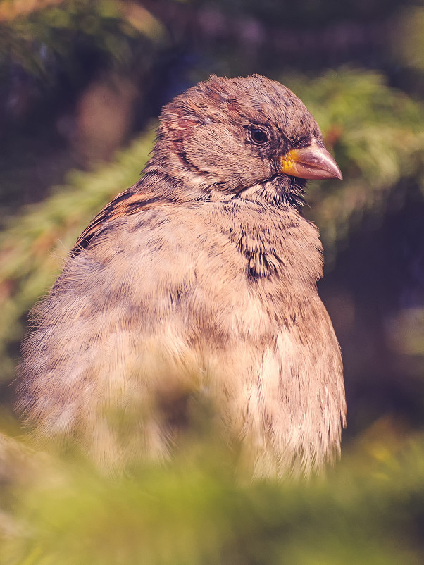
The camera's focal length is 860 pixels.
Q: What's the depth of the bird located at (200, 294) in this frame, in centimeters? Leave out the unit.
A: 15.6
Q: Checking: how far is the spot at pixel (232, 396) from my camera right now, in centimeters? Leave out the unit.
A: 15.4
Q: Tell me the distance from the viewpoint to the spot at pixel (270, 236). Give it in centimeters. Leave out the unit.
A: 17.2
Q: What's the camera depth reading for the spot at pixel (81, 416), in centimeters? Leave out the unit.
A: 15.6
